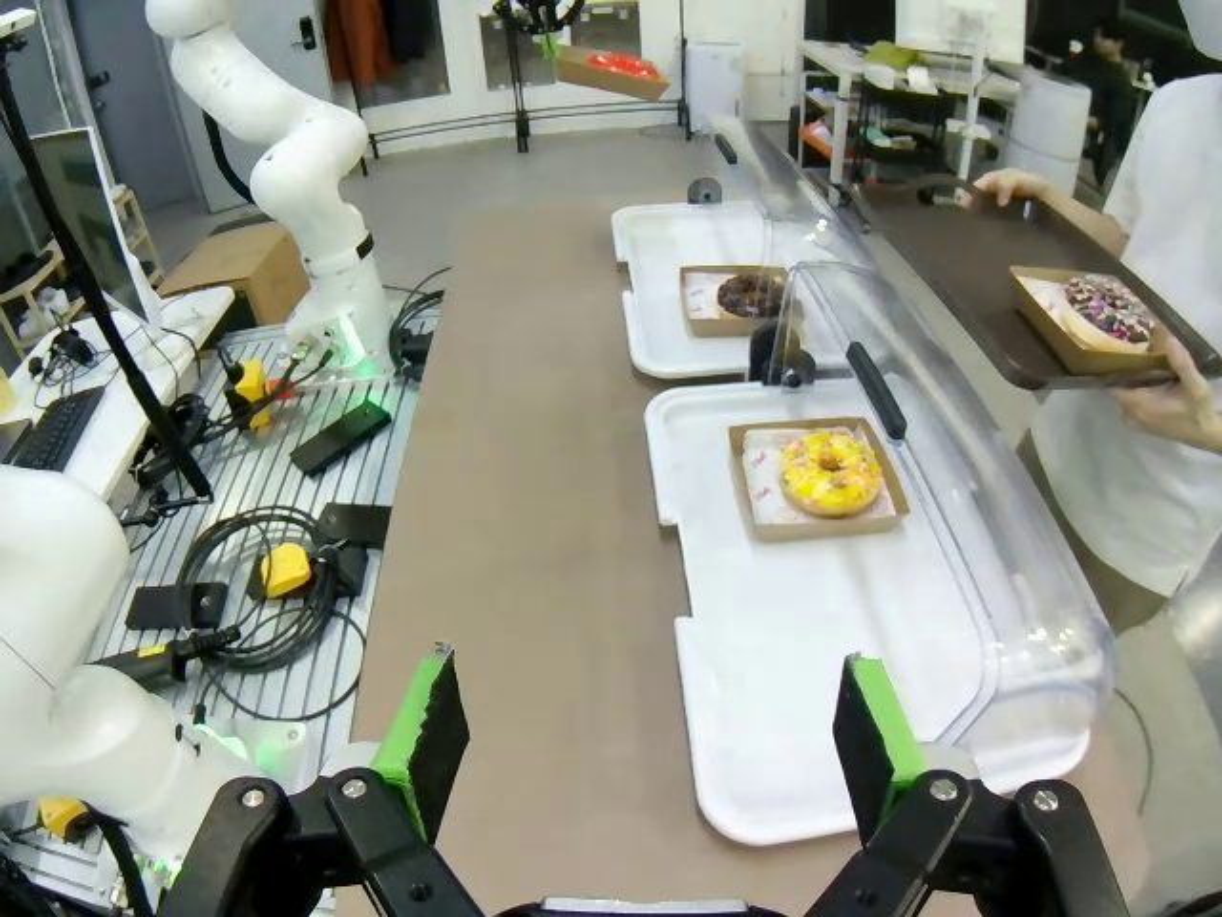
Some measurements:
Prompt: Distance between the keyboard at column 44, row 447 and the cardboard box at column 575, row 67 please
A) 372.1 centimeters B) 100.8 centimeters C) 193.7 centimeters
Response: B)

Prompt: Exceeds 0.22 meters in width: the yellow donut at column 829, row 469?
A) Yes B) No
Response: B)

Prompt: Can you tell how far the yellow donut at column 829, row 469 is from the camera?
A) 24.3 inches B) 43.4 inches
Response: A)

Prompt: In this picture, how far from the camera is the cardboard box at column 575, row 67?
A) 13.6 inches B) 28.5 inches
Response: B)

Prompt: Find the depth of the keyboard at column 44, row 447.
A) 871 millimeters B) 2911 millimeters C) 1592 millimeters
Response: A)

